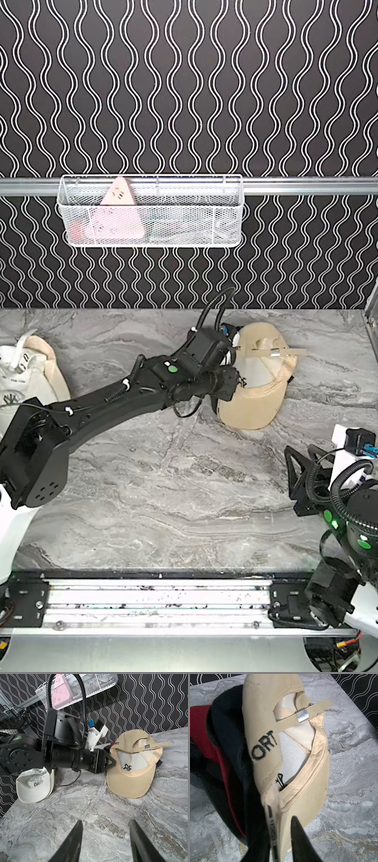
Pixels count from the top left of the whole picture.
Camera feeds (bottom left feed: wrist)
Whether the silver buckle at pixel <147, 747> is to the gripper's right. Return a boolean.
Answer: true
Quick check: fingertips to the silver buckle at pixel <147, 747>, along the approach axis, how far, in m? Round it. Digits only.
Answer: 0.35
